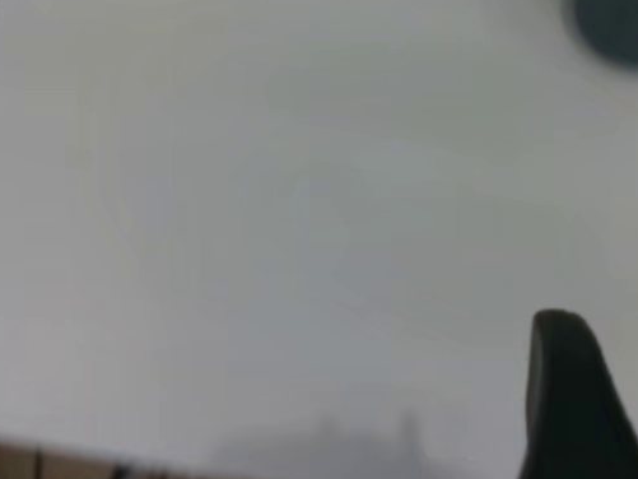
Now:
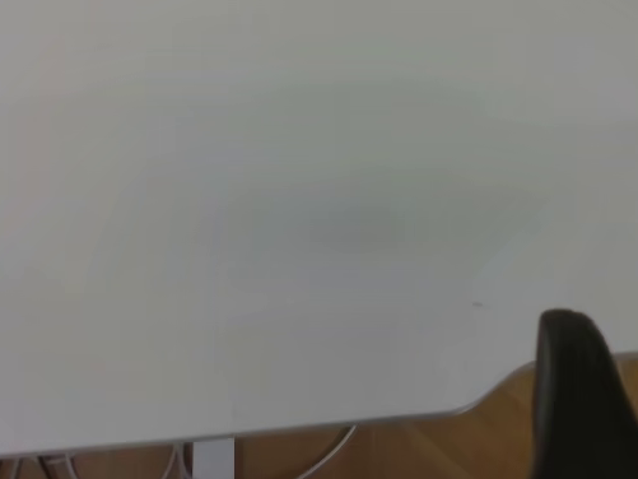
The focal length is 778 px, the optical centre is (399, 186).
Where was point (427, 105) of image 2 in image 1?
[570, 173]
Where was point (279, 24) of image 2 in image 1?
[436, 50]
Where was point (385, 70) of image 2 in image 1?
[534, 125]
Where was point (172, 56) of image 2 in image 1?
[323, 63]
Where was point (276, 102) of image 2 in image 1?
[416, 136]
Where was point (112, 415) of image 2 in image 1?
[200, 424]
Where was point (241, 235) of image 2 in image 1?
[354, 270]
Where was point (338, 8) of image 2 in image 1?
[500, 44]
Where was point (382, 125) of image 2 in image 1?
[518, 185]
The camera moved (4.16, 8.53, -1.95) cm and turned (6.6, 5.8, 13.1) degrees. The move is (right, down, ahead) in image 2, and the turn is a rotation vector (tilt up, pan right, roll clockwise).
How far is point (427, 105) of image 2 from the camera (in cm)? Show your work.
Match in image 1: (570, 173)
Lens distortion: small
Without the rotation = (570, 173) rotated by (-6.6, -5.8, -13.1) degrees = (493, 233)
Shift in y = 233 − 105 = 128 px
Pixels from centre = 233 − 186 = 47 px
Depth = (focal length × move down − pixels from centre × move ahead) ÷ shift = (778 × 8.53 − 47 × (-1.95)) ÷ 128 = (6636.34 − (-91.65)) ÷ 128 = 6727.99 ÷ 128 = 52.6 cm
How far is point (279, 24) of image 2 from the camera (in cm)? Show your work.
Match in image 1: (436, 50)
Lens distortion: small
Without the rotation = (436, 50) rotated by (-6.6, -5.8, -13.1) degrees = (336, 144)
Shift in y = 144 − 24 = 120 px
Pixels from centre = 144 − 186 = -42 px
Depth = (focal length × move down − pixels from centre × move ahead) ÷ shift = (778 × 8.53 − (-42) × (-1.95)) ÷ 120 = (6636.34 − 81.9) ÷ 120 = 6554.44 ÷ 120 = 54.6 cm
